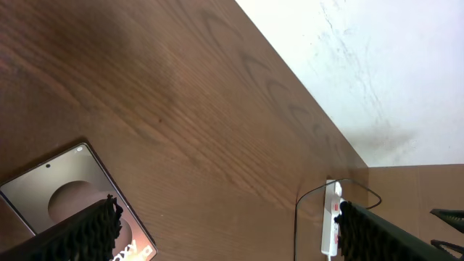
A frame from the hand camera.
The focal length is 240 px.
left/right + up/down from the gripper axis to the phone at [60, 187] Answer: left by 17 centimeters / down by 8 centimeters
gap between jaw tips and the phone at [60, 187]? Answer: 22 centimeters
